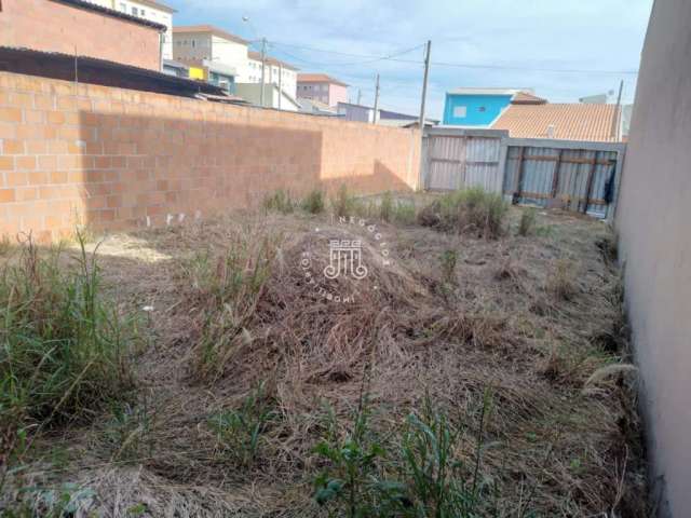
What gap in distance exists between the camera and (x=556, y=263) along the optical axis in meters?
4.37

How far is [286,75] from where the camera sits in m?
52.7

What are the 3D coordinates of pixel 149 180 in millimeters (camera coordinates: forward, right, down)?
(5078, -2120, -847)

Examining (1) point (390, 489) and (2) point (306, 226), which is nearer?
(1) point (390, 489)

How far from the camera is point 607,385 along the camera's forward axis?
7.52 feet

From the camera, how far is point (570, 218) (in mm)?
8797

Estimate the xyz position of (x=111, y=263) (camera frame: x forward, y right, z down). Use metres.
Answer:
(3.69, -1.84, 0.04)

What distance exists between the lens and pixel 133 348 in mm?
2230

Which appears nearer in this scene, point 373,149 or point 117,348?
point 117,348

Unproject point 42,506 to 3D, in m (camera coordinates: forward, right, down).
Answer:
(1.24, -0.80, 0.65)

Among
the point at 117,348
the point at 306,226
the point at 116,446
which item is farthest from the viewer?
the point at 306,226

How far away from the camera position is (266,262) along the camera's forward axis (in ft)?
8.95

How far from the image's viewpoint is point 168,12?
1526 inches

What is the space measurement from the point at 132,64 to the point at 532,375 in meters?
18.8

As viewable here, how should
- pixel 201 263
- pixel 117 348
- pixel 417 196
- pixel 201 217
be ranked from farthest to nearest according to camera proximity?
pixel 417 196 → pixel 201 217 → pixel 201 263 → pixel 117 348

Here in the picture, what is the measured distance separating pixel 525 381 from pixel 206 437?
149cm

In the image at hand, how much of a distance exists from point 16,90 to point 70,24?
14643mm

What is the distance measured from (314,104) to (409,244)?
3710cm

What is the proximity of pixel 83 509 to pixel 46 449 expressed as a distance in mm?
415

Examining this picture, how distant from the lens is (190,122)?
5504 mm

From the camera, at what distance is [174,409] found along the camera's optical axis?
187cm

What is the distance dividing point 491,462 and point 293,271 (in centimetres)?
163

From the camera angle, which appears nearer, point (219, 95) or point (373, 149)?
point (373, 149)
